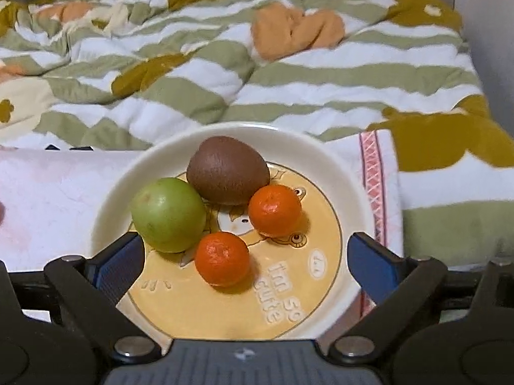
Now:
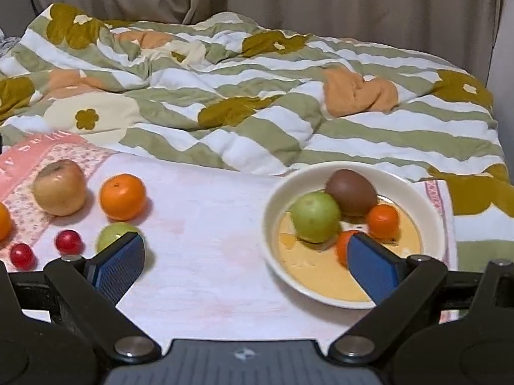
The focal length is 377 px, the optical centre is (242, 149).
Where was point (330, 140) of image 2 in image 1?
[264, 89]
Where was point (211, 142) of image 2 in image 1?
[119, 114]
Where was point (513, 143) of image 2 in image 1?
[491, 68]
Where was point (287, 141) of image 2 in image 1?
[207, 98]
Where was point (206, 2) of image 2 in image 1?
out of view
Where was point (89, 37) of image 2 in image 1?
[8, 23]
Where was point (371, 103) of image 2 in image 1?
[312, 40]
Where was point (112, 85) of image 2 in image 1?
[33, 68]
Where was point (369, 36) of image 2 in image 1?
out of view
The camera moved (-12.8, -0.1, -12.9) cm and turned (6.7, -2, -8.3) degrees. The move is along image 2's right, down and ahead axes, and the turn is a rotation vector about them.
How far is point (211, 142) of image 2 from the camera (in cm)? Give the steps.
Same point in image 1: (119, 114)
Lens distortion: too large to triangulate
Depth by eye ≈ 78.6 cm
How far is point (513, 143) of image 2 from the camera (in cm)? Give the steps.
Same point in image 1: (491, 68)
Lens distortion: too large to triangulate
Depth by eye ≈ 95.7 cm
